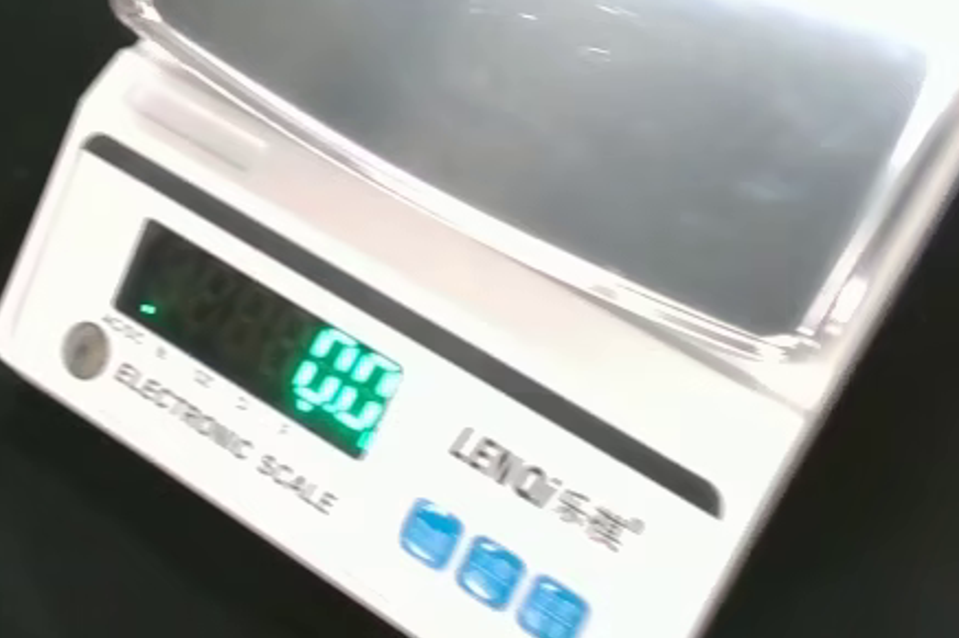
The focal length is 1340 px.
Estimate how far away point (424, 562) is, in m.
0.308
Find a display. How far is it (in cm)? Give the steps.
Pixel: (187, 297)
Edges: (231, 380), (280, 297)
Size in the image = √((280 - 231)² + (380 - 297)²) = 96 px
Real size ≈ 2.4 cm
Depth = focal length × real size / size in the image = 1340 × 2.4 / 96 = 33.5 cm
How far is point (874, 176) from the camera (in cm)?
28.3
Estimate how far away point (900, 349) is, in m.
0.341
